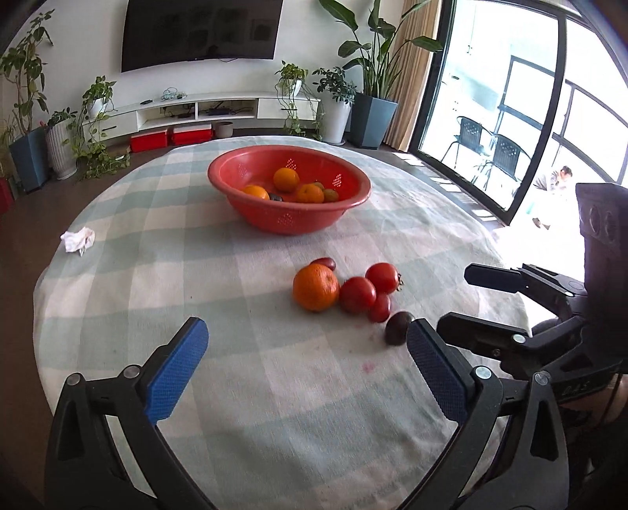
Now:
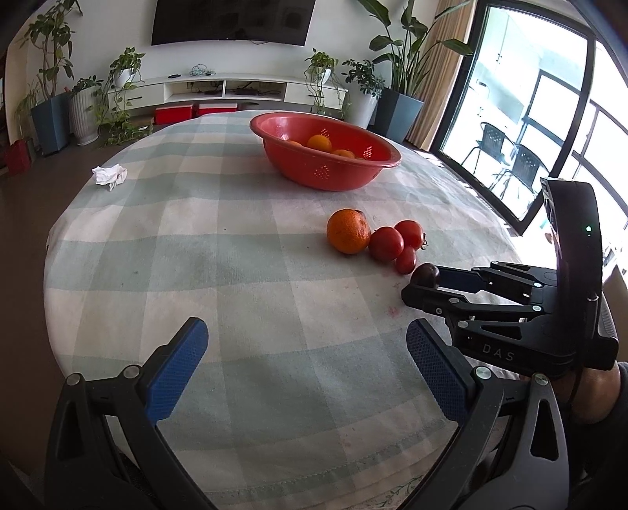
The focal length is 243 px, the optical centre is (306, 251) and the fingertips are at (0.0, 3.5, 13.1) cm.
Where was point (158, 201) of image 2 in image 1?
[126, 268]
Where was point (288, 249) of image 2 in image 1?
[256, 314]
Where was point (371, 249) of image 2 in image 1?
[342, 302]
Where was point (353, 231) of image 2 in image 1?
[319, 291]
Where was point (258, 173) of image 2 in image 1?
[223, 222]
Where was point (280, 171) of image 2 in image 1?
[244, 219]
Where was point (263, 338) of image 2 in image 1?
[238, 411]
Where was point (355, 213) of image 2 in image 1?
[320, 269]
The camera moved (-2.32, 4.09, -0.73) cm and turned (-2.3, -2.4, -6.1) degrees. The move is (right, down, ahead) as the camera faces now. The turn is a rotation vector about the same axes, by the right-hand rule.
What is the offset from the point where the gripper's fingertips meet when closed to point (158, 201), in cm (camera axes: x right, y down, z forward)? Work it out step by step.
Same point in image 1: (126, 268)
Lens distortion: too large to triangulate
Estimated depth ≈ 21.1 cm
Right of the camera ≈ -15.1 cm
Down from the camera ≈ -5.0 cm
From the fingertips = (right, down, depth) - fingertips = (-15.1, -5.0, 21.1) - (0.0, 3.5, 13.1) = (-15.1, -8.5, 8.0) cm
Between the fingers? no
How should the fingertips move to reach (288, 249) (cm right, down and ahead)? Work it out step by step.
Same point in image 1: (256, 314)
Lens distortion: small
Corrected for the turn = (256, 314) rotated by (2.3, 2.4, 6.1) degrees = (261, 298)
Shift in y = 298 - 249 = 49 px
Pixels from centre = 298 - 251 = 47 px
Depth = (focal length * move down - pixels from centre * move ahead) / shift = (243 * 4.09 - 47 * (-0.73)) / 49 = (993.87 - (-34.31)) / 49 = 1028.18 / 49 = 21.0 cm
Right of the camera = (x - centre x) * depth / focal length = (288 - 306) * 21.0 / 243 = -1.6 cm
Down from the camera = (y - centre y) * depth / focal length = (249 - 251) * 21.0 / 243 = -0.2 cm
From the fingertips = (right, down, depth) - fingertips = (-1.6, -0.2, 21.0) - (0.0, 3.5, 13.1) = (-1.6, -3.7, 7.9) cm
Between the fingers? no
